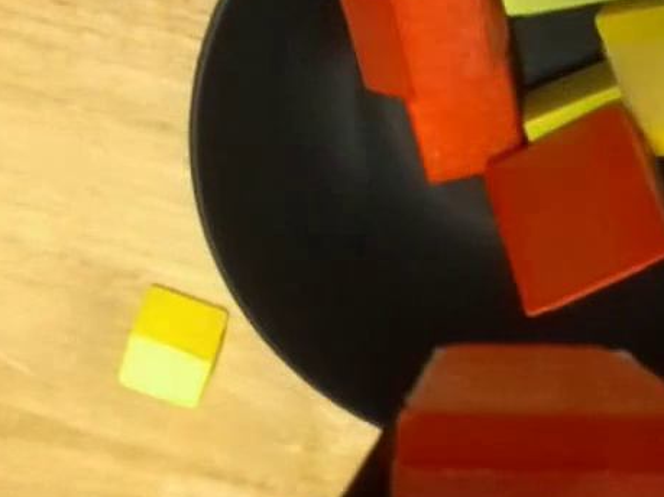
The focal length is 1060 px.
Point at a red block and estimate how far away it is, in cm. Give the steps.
Location: (585, 211)
Edge pixels: (502, 242), (658, 172)
Span in the image = sqrt((658 - 502)^2 + (242 - 172)^2) = 171 px
Real span ≈ 4.4 cm
Depth = focal length * real span / span in the image = 1060 * 4.4 / 171 = 27.3 cm
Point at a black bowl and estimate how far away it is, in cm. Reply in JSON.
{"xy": [360, 259], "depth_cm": 31.6}
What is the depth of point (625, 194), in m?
0.27
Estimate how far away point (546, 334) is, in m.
0.32
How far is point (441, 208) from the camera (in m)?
0.32
